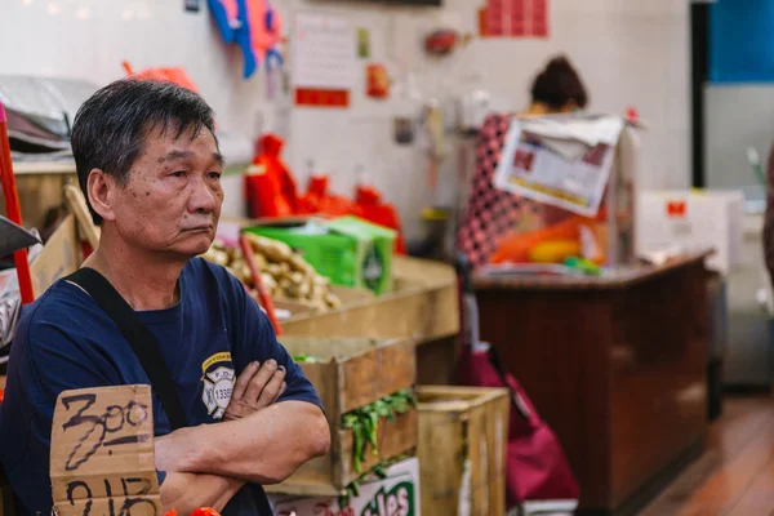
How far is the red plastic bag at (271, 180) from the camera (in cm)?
546.9
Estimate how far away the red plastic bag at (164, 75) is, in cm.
413.7
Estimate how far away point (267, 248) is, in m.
4.426
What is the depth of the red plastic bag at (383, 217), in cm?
628.1
